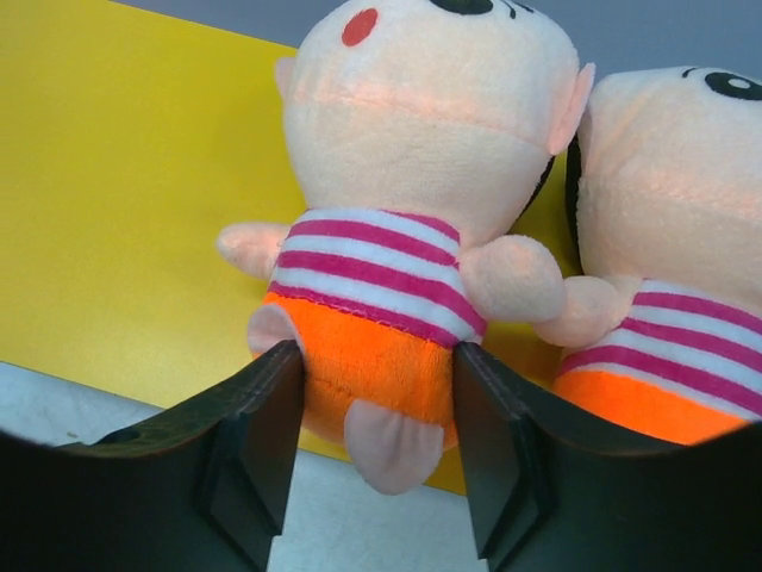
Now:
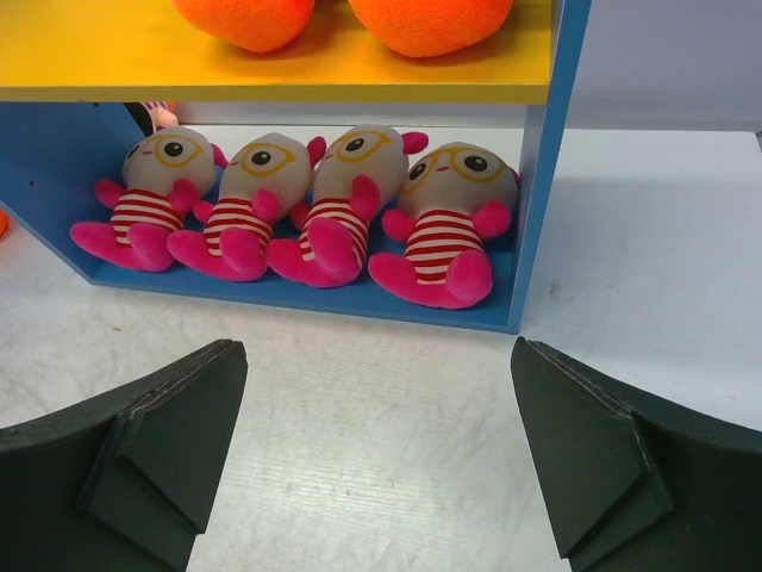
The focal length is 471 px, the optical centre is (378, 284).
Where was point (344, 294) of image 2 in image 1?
hidden
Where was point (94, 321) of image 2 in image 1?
[35, 421]
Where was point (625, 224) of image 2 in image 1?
hidden
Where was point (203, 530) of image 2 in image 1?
on the gripper
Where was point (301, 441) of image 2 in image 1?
out of view
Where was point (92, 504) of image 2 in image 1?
on the gripper
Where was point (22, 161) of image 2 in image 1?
out of view
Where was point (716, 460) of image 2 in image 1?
on the gripper
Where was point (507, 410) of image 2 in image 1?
out of view
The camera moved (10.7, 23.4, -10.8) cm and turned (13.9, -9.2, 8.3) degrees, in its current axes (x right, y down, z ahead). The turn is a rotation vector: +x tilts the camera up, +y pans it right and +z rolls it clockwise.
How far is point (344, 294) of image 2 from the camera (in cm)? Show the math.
Match in image 1: hidden, so can't triangulate
Depth ≈ 49.6 cm
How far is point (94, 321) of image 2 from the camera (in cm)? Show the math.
Match in image 1: (35, 421)
Lens distortion: small
Without the rotation = (35, 421) rotated by (-13.9, 9.2, -8.3) degrees = (139, 582)
Parallax in y = 582 − 321 = 261 px
Pixels from centre = 582 − 284 = 298 px
Depth = (focal length × move down − pixels from centre × move ahead) / parallax = (471 × 23.4 − 298 × (-10.8)) / 261 = (11021.4 − (-3218.4)) / 261 = 14239.8 / 261 = 54.6 cm
